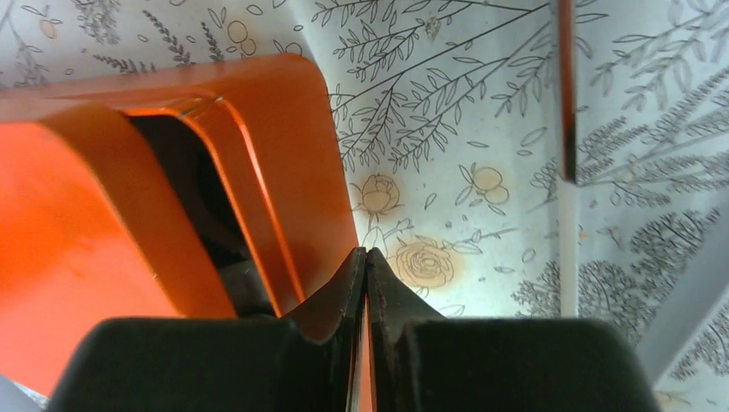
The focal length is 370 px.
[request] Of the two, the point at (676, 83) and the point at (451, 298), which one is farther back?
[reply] The point at (451, 298).
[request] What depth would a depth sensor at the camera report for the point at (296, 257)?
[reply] 125 millimetres.
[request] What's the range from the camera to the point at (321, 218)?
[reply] 142 millimetres.
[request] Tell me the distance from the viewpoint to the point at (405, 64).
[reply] 126 millimetres.
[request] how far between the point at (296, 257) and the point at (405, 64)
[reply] 75 millimetres.
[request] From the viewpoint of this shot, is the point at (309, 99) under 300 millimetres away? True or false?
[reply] True.
